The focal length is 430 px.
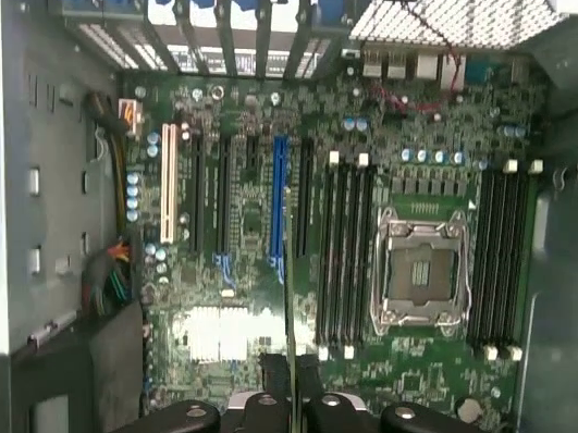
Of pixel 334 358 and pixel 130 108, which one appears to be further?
pixel 334 358

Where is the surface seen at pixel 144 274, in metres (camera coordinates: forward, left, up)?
(0.325, 0.112, -0.045)

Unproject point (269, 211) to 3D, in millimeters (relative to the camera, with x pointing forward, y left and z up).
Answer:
(333, 15, 4)

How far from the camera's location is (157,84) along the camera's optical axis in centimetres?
32.0

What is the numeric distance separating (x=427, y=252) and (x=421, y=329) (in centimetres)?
6.4

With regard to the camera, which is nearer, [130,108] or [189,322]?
[130,108]

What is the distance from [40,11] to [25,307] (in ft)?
0.464

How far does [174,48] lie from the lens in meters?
0.262

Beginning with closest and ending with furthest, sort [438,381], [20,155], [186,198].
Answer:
[20,155] → [186,198] → [438,381]

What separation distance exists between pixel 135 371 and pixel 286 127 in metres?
0.209

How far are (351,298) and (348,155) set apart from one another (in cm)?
11.3

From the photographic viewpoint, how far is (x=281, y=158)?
321mm

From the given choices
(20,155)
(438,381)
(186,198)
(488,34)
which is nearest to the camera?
(20,155)

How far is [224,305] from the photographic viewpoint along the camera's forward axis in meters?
0.334

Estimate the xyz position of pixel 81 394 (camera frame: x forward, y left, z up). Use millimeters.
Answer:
(208, 106, -90)

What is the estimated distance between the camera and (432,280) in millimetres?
345

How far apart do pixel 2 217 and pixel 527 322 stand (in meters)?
0.373

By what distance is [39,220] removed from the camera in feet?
0.682

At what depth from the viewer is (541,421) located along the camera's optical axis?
0.329 metres

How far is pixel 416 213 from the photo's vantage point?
0.343 metres

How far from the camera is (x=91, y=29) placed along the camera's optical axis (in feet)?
0.757

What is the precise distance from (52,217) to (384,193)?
233 mm
